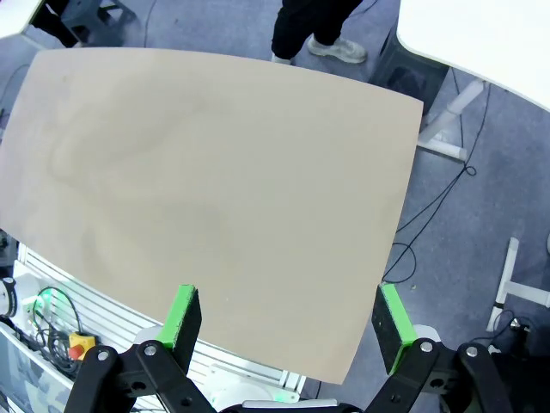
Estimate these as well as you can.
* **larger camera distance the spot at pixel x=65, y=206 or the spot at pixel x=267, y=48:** The spot at pixel x=267, y=48
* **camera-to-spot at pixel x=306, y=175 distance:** 23.2 inches
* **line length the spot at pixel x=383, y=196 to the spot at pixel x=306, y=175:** 6.1 inches
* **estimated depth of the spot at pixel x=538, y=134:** 52.1 inches
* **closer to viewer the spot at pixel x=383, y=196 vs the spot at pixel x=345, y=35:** The spot at pixel x=383, y=196
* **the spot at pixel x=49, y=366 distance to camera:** 29.8 inches
